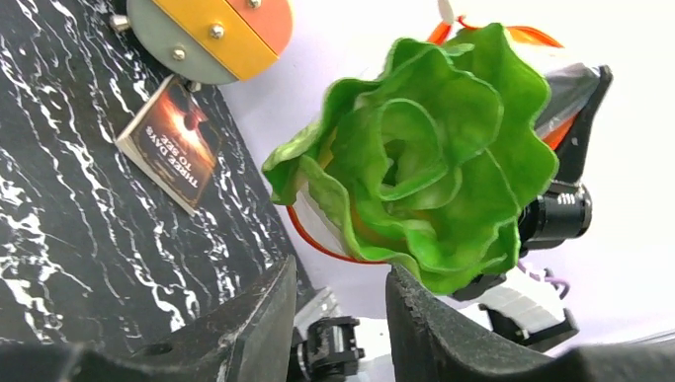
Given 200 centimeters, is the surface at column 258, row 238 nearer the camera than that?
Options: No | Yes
Yes

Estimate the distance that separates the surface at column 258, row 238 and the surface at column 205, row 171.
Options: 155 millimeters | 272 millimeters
155 millimeters

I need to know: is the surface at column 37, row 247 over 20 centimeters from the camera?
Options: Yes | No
Yes

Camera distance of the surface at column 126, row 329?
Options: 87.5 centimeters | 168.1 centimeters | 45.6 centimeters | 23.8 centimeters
45.6 centimeters

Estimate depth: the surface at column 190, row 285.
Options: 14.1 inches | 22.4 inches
22.4 inches

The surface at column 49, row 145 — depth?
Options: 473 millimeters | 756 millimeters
473 millimeters

